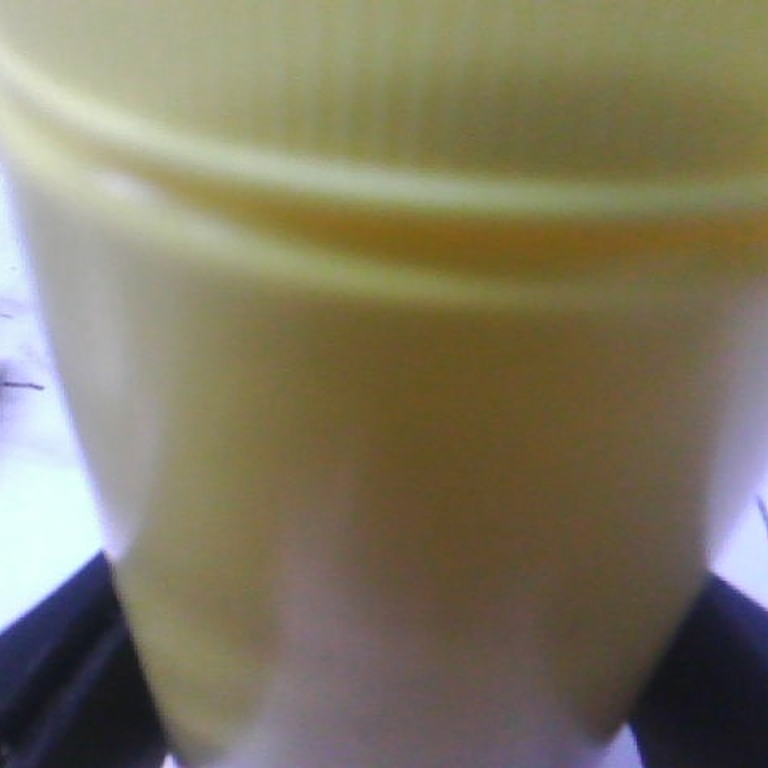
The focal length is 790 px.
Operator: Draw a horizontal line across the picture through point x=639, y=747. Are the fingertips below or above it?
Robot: above
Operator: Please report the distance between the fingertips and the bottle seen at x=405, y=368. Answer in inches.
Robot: 1.9in
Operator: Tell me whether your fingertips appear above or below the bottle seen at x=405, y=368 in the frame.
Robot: below
